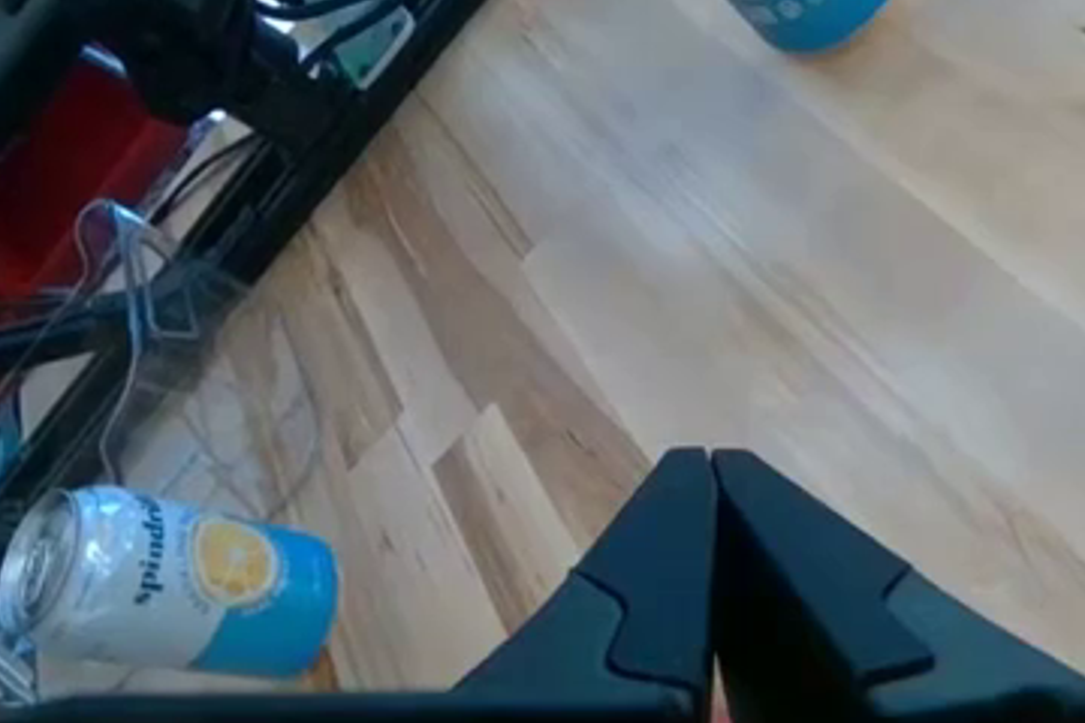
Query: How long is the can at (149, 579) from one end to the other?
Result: Roughly 128 mm.
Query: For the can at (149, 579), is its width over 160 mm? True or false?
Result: False.
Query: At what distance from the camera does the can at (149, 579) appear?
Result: Roughly 369 mm.
